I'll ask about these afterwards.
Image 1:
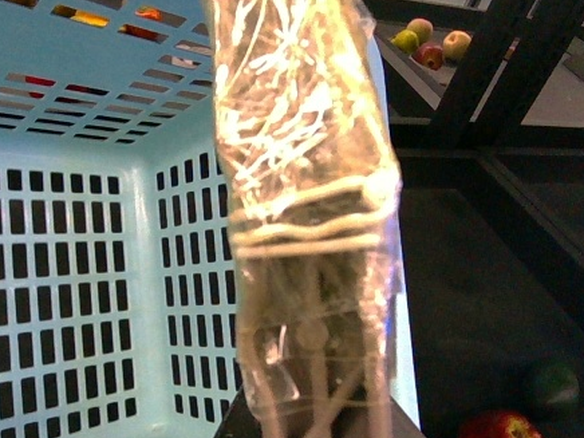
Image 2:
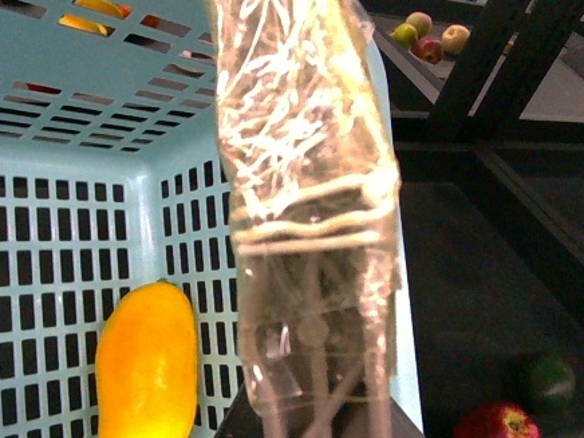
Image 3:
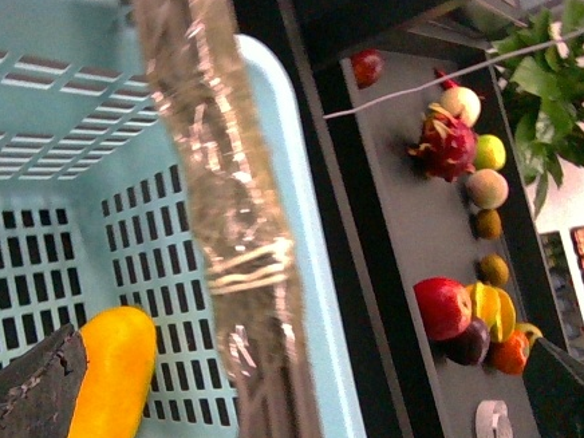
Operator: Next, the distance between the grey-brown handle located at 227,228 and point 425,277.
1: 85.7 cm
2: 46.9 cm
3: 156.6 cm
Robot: 1
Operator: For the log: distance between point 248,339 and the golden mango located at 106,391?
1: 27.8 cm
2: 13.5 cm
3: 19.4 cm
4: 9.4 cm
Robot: 1
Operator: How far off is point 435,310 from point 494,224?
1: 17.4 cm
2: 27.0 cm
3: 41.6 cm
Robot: 3
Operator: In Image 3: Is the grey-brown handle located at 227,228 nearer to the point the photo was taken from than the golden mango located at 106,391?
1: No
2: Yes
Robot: 2
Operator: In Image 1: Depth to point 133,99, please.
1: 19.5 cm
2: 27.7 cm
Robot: 2
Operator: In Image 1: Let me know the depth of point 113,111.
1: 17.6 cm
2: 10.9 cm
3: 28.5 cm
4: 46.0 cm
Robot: 3
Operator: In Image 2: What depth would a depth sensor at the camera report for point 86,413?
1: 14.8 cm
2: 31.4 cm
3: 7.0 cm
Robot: 2
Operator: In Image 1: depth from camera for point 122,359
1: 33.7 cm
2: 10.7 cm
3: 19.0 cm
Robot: 1
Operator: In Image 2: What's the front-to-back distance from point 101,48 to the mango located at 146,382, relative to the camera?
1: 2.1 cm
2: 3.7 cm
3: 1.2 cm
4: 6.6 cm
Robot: 4
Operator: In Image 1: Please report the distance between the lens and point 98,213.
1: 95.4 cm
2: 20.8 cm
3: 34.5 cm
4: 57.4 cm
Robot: 3
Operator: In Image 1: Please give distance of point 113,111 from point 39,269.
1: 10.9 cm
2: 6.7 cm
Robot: 1
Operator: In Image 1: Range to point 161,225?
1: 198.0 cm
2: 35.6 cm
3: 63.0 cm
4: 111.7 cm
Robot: 2
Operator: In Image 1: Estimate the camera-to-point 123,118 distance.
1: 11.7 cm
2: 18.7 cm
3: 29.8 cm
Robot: 3
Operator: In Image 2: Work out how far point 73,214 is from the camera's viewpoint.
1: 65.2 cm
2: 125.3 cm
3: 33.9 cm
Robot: 3
